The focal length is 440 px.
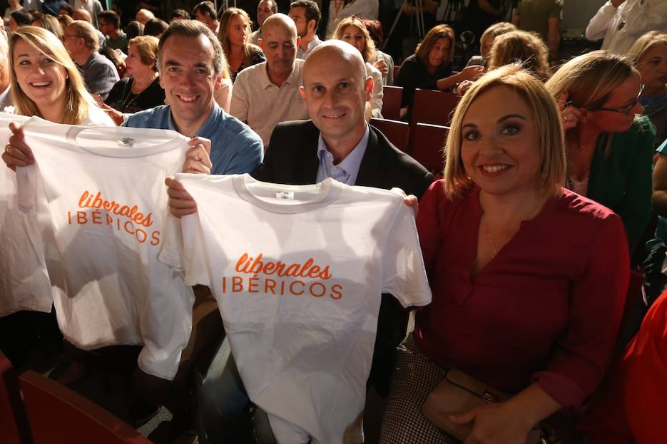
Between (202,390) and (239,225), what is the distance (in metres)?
0.64

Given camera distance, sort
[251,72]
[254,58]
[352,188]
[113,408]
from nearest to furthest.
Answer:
1. [352,188]
2. [113,408]
3. [251,72]
4. [254,58]

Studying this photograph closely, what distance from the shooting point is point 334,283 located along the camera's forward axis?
1.32 m

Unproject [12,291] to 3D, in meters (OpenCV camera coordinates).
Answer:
(-1.38, 0.30, 1.76)

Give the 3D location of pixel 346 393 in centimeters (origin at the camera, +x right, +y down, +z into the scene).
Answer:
(3, 52, 140)

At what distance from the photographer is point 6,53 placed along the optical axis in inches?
87.3

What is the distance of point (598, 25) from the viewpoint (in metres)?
4.55

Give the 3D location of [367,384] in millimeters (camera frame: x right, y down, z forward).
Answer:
(104, 542, 1548)

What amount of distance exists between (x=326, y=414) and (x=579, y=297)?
80 cm

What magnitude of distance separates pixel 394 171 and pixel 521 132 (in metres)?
0.48

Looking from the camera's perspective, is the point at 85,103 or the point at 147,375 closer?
the point at 147,375

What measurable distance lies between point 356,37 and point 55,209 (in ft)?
9.78

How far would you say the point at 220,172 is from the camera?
1.83 m

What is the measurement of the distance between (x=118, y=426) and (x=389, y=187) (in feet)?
3.88

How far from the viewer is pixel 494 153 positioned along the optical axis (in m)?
1.32

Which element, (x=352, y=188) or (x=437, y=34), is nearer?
(x=352, y=188)

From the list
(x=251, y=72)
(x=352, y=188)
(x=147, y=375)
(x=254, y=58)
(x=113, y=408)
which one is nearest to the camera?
(x=352, y=188)

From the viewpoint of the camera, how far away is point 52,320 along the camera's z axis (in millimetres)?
2201

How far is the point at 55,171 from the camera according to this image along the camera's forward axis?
4.73ft

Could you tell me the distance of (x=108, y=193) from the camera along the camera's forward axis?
1.44 meters

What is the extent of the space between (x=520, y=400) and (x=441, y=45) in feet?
11.8

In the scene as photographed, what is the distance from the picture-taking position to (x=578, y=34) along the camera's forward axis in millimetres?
8338

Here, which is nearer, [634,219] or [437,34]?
[634,219]
